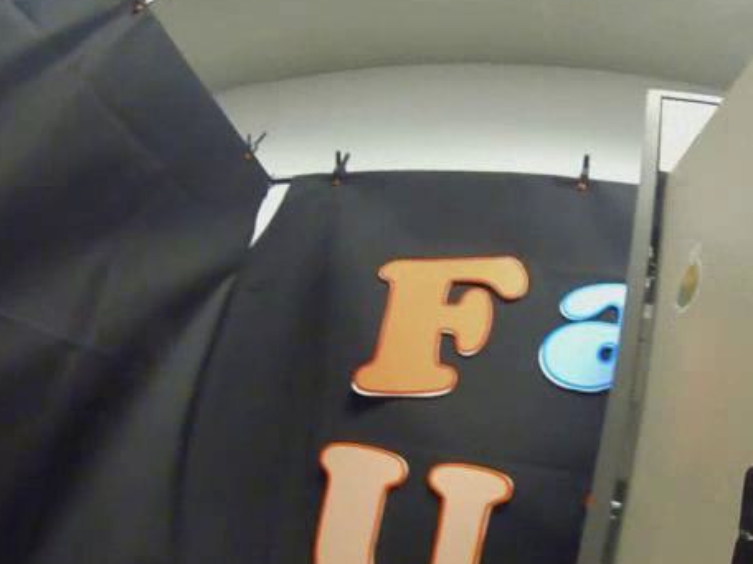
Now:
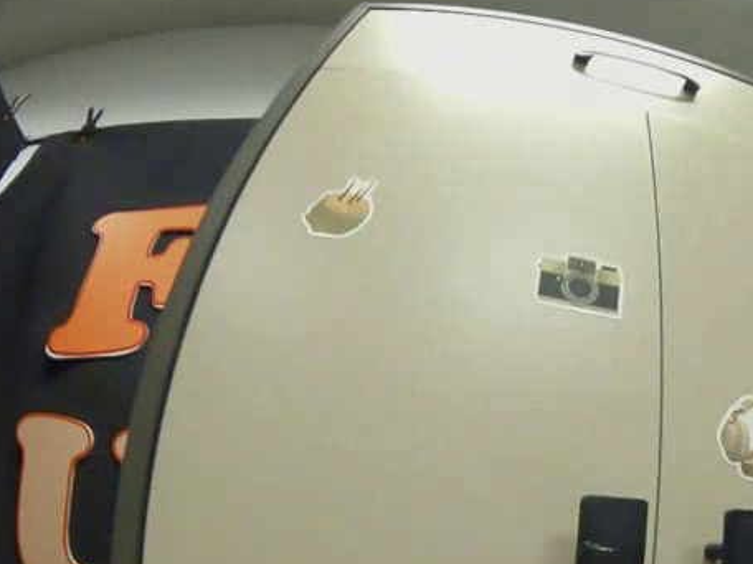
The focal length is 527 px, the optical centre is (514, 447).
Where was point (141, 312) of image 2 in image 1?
[447, 358]
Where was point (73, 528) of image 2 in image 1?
[379, 546]
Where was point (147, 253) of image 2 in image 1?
[443, 301]
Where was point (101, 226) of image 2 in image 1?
[389, 272]
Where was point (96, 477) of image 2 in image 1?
[409, 503]
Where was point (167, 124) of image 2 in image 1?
[427, 175]
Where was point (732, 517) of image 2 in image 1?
out of view
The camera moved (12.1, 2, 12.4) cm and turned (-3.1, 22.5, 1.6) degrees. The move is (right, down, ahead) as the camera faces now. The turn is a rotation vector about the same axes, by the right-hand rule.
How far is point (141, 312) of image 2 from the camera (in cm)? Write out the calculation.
Same point in image 1: (447, 358)
Lens distortion: too large to triangulate
Depth ≈ 62.0 cm
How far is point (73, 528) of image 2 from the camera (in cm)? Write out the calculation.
Same point in image 1: (379, 546)
Lens distortion: too large to triangulate
Depth ≈ 54.9 cm
